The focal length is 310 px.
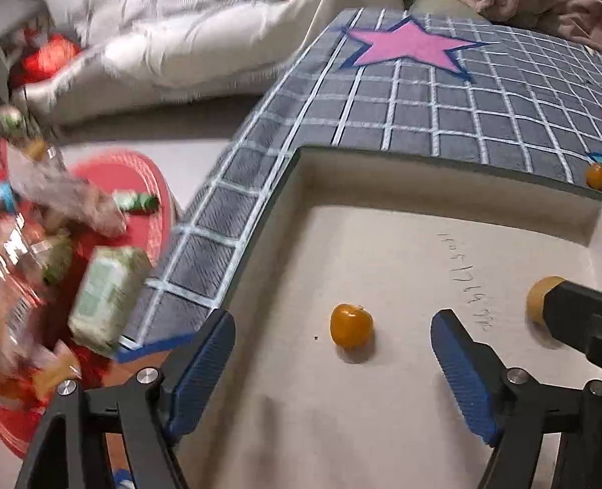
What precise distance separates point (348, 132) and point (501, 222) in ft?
0.453

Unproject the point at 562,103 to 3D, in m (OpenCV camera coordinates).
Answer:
(0.285, -0.155, 0.221)

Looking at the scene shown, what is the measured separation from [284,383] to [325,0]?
89.6cm

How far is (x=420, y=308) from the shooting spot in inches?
5.74

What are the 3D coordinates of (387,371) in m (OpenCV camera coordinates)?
(0.039, 0.061, 0.132)

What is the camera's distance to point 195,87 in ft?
3.499

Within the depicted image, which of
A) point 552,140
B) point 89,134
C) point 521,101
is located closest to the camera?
point 552,140

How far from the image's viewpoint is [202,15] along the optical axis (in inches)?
37.52

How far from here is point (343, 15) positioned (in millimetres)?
411

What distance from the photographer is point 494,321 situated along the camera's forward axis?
0.433 ft

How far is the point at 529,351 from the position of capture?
11.8 centimetres

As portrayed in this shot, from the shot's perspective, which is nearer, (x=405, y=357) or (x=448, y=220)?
(x=405, y=357)

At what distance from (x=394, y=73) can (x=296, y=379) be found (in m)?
0.303

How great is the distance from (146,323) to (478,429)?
0.573 feet

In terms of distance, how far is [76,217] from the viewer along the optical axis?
456 millimetres

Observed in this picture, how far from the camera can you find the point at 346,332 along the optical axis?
134 mm

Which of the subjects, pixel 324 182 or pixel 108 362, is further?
pixel 108 362
